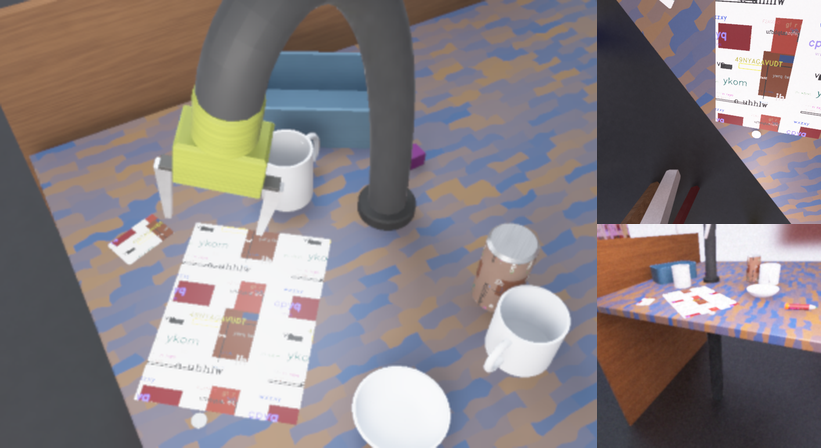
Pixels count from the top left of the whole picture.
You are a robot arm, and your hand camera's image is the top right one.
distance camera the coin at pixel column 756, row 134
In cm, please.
35.3 centimeters

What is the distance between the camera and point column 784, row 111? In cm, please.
30.9 centimeters

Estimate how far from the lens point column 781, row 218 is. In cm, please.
184.4 centimeters

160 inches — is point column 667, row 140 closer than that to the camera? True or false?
True

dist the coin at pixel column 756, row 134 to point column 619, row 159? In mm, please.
2281 millimeters

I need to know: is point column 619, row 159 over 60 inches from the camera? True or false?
True

